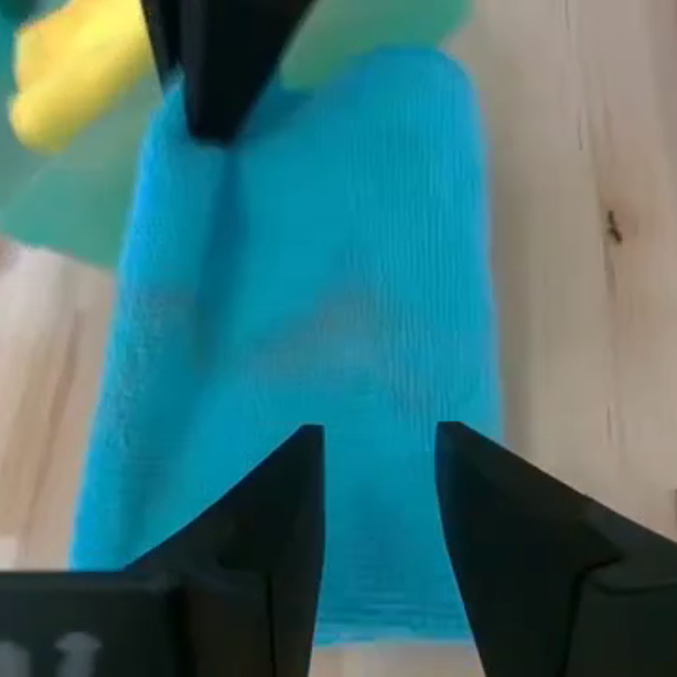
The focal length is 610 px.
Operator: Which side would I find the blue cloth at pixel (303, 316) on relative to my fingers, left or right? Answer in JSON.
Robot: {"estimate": "left"}
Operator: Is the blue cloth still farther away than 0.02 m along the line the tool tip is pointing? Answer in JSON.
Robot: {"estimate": true}
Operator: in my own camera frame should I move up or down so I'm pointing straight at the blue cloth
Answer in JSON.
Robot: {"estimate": "up"}
